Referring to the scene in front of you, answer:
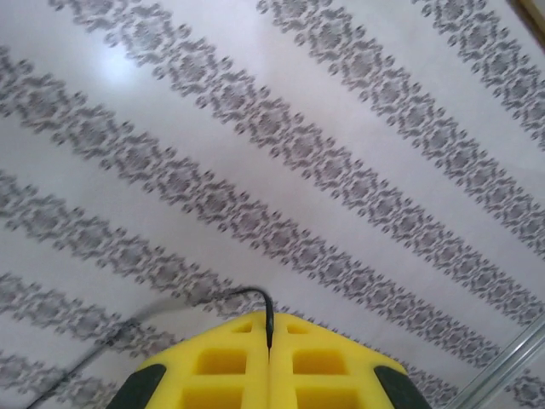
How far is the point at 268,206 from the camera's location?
502 mm

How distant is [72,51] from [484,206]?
2.190ft

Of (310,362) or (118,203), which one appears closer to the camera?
(310,362)

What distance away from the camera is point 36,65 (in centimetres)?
37.2

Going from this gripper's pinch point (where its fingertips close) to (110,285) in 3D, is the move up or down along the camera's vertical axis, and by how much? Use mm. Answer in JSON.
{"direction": "down", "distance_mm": 82}

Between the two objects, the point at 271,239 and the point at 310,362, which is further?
the point at 271,239

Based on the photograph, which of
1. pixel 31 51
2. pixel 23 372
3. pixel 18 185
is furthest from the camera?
pixel 23 372

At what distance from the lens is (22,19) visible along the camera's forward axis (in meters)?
0.354

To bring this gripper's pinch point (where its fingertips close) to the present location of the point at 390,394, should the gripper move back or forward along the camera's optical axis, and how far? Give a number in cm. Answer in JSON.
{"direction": "back", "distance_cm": 3.7}

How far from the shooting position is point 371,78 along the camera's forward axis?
0.464m

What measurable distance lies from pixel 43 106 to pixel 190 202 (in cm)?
20.8

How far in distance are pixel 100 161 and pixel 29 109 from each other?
93 mm

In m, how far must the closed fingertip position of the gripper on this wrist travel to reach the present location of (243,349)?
0.023

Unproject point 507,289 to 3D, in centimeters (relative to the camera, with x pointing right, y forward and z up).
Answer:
(49.7, 68.6, -17.0)

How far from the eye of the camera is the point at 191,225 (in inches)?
19.13

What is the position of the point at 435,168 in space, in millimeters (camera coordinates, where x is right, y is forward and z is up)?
(273, 540, 63)

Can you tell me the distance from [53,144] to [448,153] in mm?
569

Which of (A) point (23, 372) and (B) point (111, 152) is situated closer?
(B) point (111, 152)

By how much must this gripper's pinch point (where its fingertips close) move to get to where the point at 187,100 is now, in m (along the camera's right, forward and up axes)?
(-0.101, 0.328, 0.169)

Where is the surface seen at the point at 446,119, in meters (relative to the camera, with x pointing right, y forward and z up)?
(0.277, 0.513, 0.135)

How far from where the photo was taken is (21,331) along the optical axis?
491 millimetres

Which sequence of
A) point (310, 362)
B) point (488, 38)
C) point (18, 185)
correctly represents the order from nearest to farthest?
point (310, 362)
point (18, 185)
point (488, 38)

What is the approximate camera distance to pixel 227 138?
451 mm

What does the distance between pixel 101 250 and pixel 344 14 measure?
1.497ft

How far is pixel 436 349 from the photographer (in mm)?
710

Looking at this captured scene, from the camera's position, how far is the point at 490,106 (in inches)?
20.49

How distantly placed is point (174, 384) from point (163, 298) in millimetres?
497
